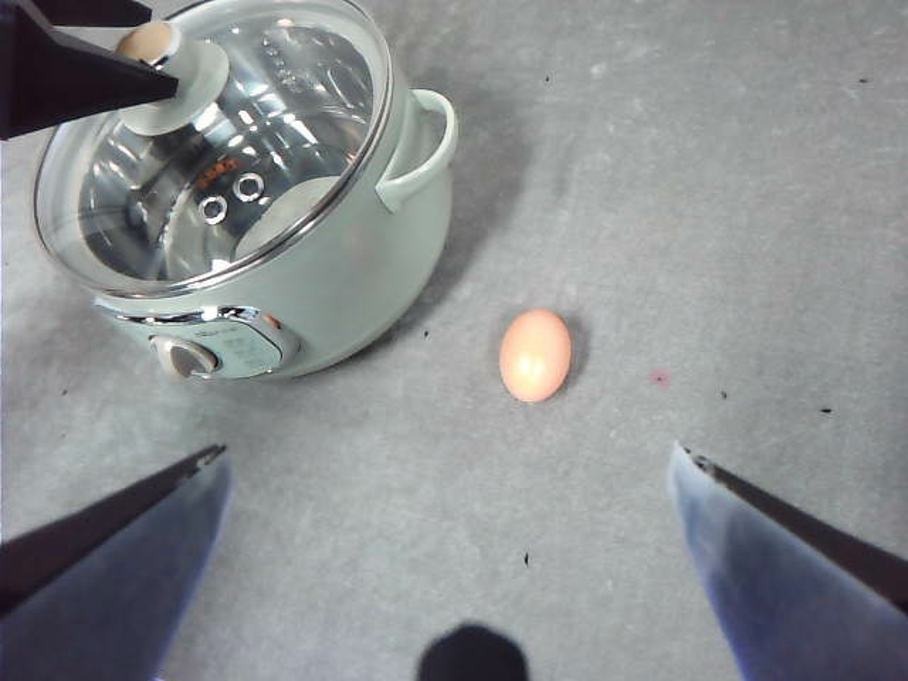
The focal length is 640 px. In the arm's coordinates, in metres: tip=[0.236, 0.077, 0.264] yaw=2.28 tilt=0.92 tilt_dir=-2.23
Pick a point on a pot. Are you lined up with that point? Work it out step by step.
Pot: pixel (250, 220)
Where the gripper would land if lowered vertically: (575, 614)
Error right in the image ≈ -0.225 m
Error up in the image ≈ 0.280 m
Image right, in the arm's axes = (cos(yaw), sin(yaw)) = (cos(2.28), sin(2.28)) = (-0.651, 0.759)
Image up, in the arm's axes = (-sin(yaw), cos(yaw)) = (-0.759, -0.651)
Move = error right × image right + error up × image up = -0.225 × (-0.651, 0.759) + 0.280 × (-0.759, -0.651) = (-0.066, -0.353) m
Target = tip + move = (0.236, 0.077) + (-0.066, -0.353) = (0.170, -0.276) m
Distance to move = √((-0.066)² + (-0.353)²) = 0.359 m
Lined up (within 0.02 m)? 0.359 ≥ 0.02, so no
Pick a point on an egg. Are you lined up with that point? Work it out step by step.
Egg: pixel (534, 358)
Where the gripper would land if lowered vertically: (575, 614)
Error right in the image ≈ -0.010 m
Error up in the image ≈ 0.135 m
Image right, in the arm's axes = (cos(yaw), sin(yaw)) = (cos(2.28), sin(2.28)) = (-0.651, 0.759)
Image up, in the arm's axes = (-sin(yaw), cos(yaw)) = (-0.759, -0.651)
Move = error right × image right + error up × image up = -0.010 × (-0.651, 0.759) + 0.135 × (-0.759, -0.651) = (-0.096, -0.095) m
Target = tip + move = (0.236, 0.077) + (-0.096, -0.095) = (0.140, -0.018) m
Distance to move = √((-0.096)² + (-0.095)²) = 0.135 m
Lined up (within 0.02 m)? 0.135 ≥ 0.02, so no
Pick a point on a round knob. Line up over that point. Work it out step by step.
Round knob: pixel (185, 358)
Where the gripper would land if lowered vertically: (575, 614)
Error right in the image ≈ -0.209 m
Error up in the image ≈ 0.132 m
Image right, in the arm's axes = (cos(yaw), sin(yaw)) = (cos(2.28), sin(2.28)) = (-0.651, 0.759)
Image up, in the arm's axes = (-sin(yaw), cos(yaw)) = (-0.759, -0.651)
Move = error right × image right + error up × image up = -0.209 × (-0.651, 0.759) + 0.132 × (-0.759, -0.651) = (0.036, -0.245) m
Target = tip + move = (0.236, 0.077) + (0.036, -0.245) = (0.272, -0.168) m
Distance to move = √(0.036² + (-0.245)²) = 0.248 m
Lined up already (within 0.02 m)? 0.248 ≥ 0.02, so no
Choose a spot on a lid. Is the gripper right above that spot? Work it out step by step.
Lid: pixel (168, 195)
Where the gripper would land if lowered vertically: (575, 614)
Error right in the image ≈ -0.257 m
Error up in the image ≈ 0.268 m
Image right, in the arm's axes = (cos(yaw), sin(yaw)) = (cos(2.28), sin(2.28)) = (-0.651, 0.759)
Image up, in the arm's axes = (-sin(yaw), cos(yaw)) = (-0.759, -0.651)
Move = error right × image right + error up × image up = -0.257 × (-0.651, 0.759) + 0.268 × (-0.759, -0.651) = (-0.036, -0.370) m
Target = tip + move = (0.236, 0.077) + (-0.036, -0.370) = (0.200, -0.293) m
Distance to move = √((-0.036)² + (-0.370)²) = 0.372 m
Lined up (within 0.02 m)? 0.372 ≥ 0.02, so no
